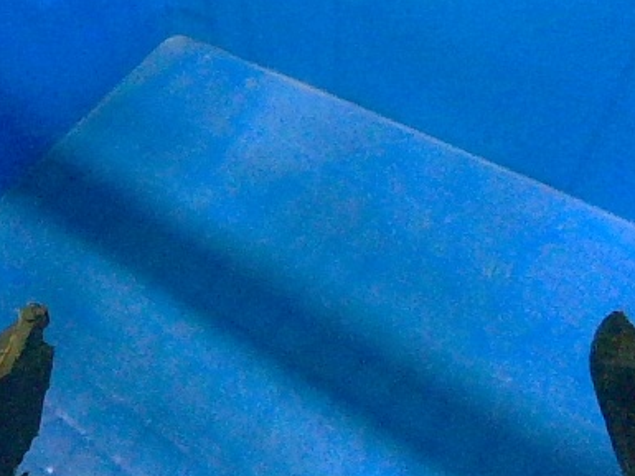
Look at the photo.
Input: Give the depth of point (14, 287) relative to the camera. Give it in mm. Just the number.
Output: 339
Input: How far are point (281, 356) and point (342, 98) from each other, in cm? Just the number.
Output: 15.7
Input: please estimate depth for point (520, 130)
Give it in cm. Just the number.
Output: 32.8
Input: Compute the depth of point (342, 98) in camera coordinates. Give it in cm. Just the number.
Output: 38.6
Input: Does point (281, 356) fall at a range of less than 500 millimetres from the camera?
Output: Yes.
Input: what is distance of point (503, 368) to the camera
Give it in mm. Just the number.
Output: 310
